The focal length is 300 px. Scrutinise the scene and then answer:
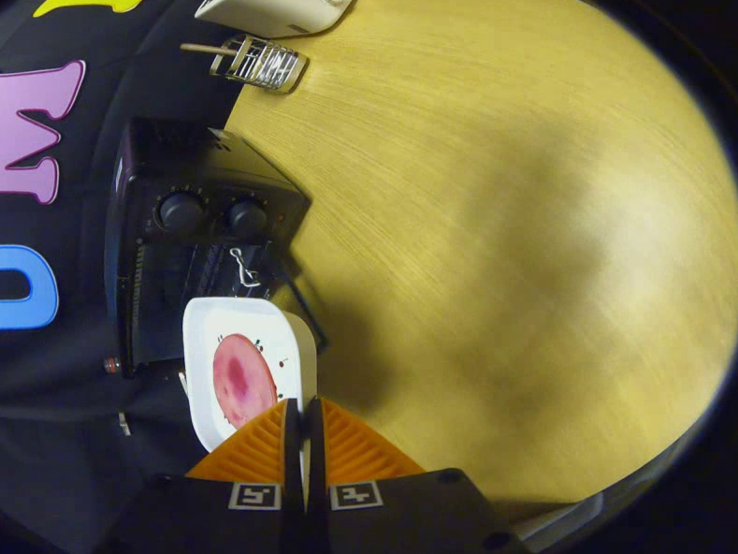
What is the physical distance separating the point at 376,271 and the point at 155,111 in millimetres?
624

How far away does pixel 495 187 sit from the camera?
0.180 metres

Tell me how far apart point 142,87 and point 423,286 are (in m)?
0.685

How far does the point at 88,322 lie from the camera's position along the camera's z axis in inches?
21.36

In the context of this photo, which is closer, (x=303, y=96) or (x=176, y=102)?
(x=303, y=96)

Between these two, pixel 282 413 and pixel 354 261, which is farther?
pixel 354 261

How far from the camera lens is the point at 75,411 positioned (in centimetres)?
47.1

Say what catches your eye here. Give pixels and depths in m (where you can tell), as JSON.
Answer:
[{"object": "black toaster oven", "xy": [168, 181], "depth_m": 0.168}, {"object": "door", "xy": [285, 288]}, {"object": "wooden table", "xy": [495, 210], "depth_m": 0.183}, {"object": "small metal rack", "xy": [260, 62]}, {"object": "food", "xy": [241, 379]}, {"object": "white square plate", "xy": [207, 330]}]

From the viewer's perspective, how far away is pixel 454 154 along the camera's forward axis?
0.636 ft

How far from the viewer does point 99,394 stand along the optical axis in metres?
0.591

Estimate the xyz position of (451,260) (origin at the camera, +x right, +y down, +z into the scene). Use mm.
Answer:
(58, -13, 205)

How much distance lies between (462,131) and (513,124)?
0.041 m

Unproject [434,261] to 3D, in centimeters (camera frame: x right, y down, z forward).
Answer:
(4.8, -1.2, 21.4)

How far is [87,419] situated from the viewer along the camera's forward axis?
477 millimetres

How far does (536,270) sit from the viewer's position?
170 mm

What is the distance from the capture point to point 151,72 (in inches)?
13.80

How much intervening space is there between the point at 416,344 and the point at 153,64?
2.432 feet

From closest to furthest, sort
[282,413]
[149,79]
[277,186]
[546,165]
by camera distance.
1. [282,413]
2. [546,165]
3. [277,186]
4. [149,79]
